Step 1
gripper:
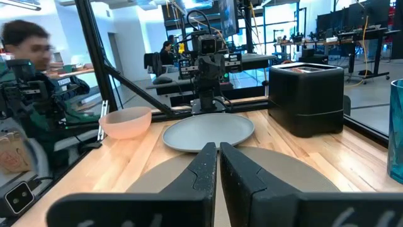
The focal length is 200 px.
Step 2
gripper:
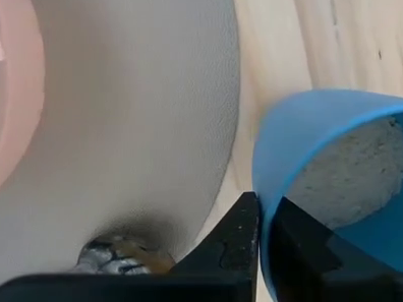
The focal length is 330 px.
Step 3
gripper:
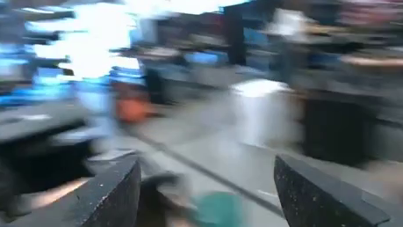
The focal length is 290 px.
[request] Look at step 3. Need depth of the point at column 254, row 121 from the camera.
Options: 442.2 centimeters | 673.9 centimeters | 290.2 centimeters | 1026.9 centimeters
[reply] 290.2 centimeters
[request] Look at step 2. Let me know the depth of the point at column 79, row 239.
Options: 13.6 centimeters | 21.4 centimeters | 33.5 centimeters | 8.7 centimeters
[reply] 21.4 centimeters
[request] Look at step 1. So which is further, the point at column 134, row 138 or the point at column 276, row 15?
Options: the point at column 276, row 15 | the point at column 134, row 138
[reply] the point at column 276, row 15
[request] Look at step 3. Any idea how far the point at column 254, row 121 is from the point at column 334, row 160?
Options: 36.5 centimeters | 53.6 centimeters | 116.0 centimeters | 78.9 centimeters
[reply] 78.9 centimeters
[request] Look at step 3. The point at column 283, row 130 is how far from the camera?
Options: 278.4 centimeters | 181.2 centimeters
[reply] 278.4 centimeters
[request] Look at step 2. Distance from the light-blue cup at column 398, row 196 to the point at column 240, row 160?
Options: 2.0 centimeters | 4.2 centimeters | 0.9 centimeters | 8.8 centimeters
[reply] 8.8 centimeters
